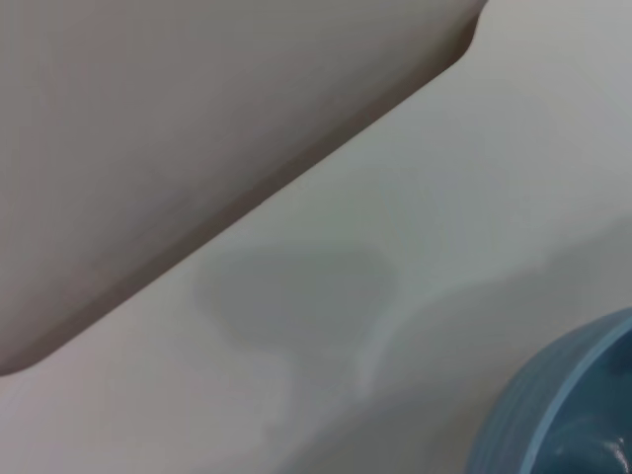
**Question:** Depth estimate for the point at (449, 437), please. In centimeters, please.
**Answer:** 28.4

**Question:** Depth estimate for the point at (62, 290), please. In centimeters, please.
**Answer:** 33.0

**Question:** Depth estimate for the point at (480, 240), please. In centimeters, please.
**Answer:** 32.6

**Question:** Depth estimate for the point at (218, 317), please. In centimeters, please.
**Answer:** 31.8

